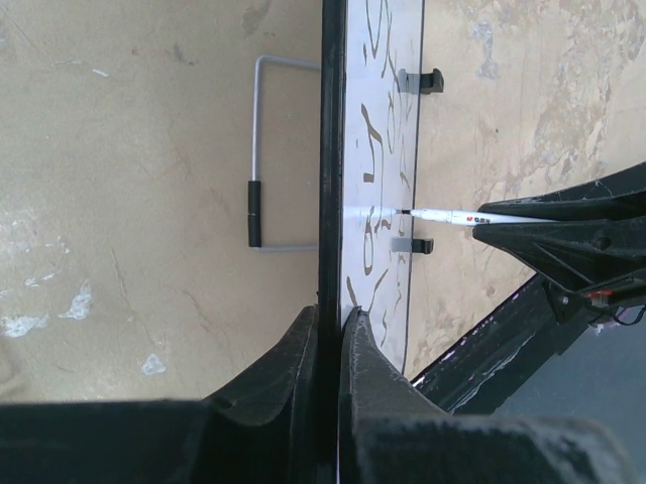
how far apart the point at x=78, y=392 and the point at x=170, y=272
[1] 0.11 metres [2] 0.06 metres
1
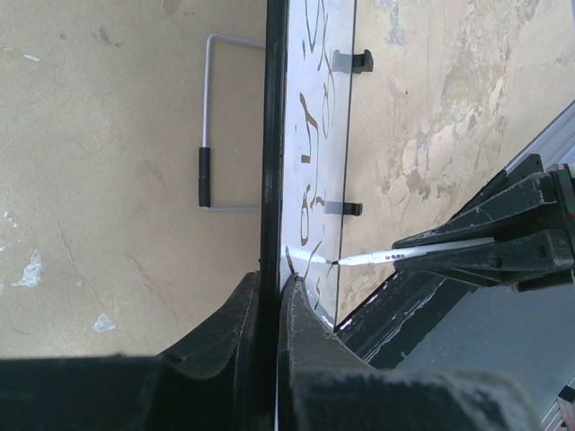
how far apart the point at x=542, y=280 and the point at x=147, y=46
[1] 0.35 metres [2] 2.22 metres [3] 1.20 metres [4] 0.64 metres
1
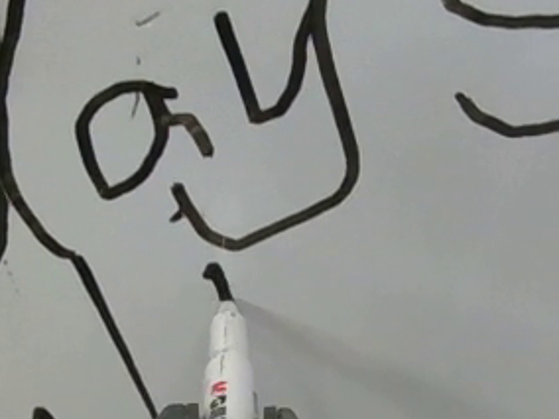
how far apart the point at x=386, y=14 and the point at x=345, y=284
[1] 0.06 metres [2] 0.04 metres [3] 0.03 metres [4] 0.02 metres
1
